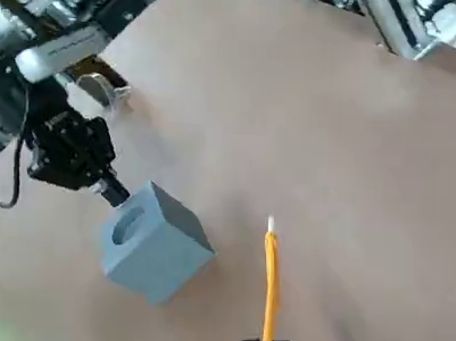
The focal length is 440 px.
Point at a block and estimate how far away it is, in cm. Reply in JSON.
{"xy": [157, 246], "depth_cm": 46.1}
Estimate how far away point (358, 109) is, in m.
0.507
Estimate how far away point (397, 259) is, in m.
0.366
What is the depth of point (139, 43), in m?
1.224
